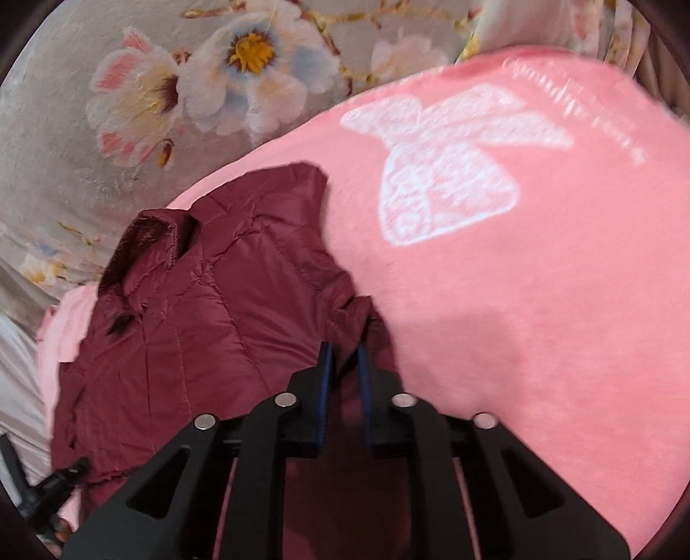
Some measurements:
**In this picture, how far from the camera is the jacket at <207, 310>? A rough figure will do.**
18 cm

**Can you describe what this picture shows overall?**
A maroon garment with stitched seams lies on a pink fabric printed with a white bow. Behind it is a pale grey cover decorated with large flowers. Black gripper fingers reach in from the bottom edge, over the garment.

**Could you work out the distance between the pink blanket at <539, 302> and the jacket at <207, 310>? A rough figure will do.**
21 cm

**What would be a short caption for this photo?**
Gripper over a maroon jacket on pink fabric

